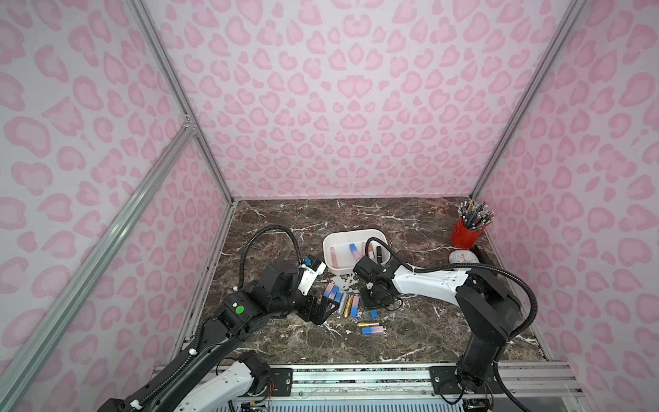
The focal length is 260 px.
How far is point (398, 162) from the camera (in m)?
1.135
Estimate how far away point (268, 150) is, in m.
1.080
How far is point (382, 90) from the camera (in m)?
0.906
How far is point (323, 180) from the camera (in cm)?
120.1
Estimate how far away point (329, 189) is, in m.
1.244
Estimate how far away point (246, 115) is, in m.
0.964
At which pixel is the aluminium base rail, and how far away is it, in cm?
(528, 381), 76.3 cm
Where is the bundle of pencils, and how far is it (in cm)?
(477, 215), 92.2 cm
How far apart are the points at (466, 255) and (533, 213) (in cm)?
27.1
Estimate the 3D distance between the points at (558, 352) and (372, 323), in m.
0.590
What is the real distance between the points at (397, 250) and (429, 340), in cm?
34.8
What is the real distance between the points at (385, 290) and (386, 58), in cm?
72.7
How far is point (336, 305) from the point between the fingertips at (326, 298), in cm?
5.2
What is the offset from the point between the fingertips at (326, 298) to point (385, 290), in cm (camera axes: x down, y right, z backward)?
-3.3, 15.4, 4.3
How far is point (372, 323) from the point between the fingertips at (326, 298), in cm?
24.2
